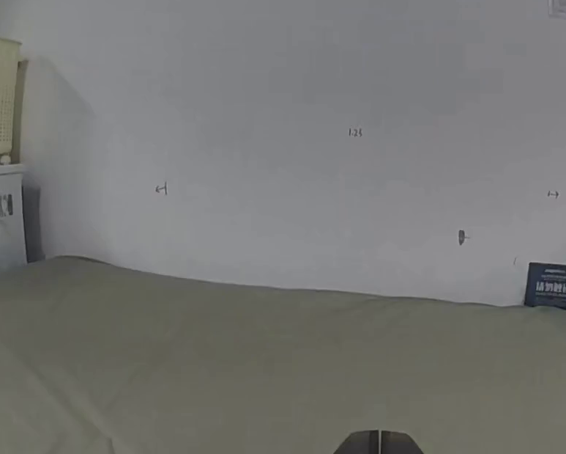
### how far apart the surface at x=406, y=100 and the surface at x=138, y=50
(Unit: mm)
938 mm or so.

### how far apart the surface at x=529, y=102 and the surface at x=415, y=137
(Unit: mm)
361 mm or so.

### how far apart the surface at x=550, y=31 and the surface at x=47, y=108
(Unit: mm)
1814 mm or so.

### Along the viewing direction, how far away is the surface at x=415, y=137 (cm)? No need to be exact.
Depth: 114 cm.

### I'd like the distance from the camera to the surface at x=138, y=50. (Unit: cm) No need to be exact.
Somewhere near 136 cm.

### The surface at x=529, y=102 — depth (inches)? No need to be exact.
40 in.

